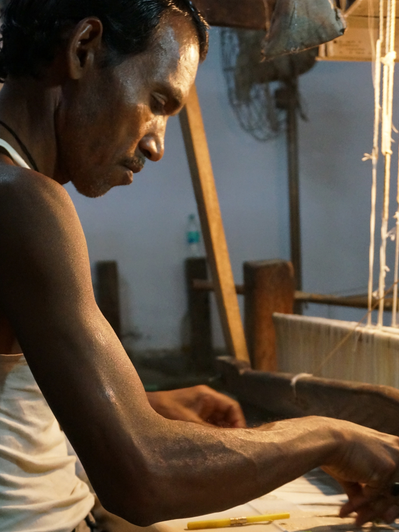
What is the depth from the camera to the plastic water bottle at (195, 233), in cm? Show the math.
Edges: (191, 213), (195, 257)
Real span across the view ≈ 28.4 cm
Span in pixels = √((195 − 191)² + (257 − 213)²) = 44 px
Focal length ≈ 720 px
Depth = focal length × real span / span in pixels = 720 × 28.4 / 44 = 464.7 cm
